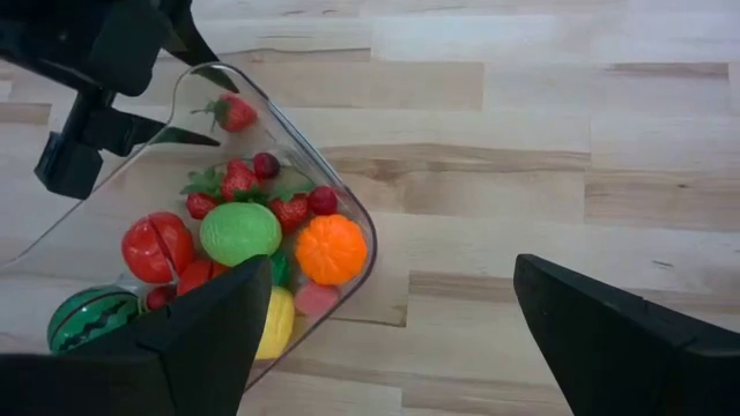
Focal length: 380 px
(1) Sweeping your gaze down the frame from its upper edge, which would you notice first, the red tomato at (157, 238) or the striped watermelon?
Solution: the red tomato
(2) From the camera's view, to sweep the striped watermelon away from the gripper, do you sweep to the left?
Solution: yes
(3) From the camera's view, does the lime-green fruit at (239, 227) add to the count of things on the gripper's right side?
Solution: no
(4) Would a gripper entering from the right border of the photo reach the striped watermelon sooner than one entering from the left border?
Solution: no
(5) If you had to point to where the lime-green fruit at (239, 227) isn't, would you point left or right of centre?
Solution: right
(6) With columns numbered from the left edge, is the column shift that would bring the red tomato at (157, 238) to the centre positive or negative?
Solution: positive
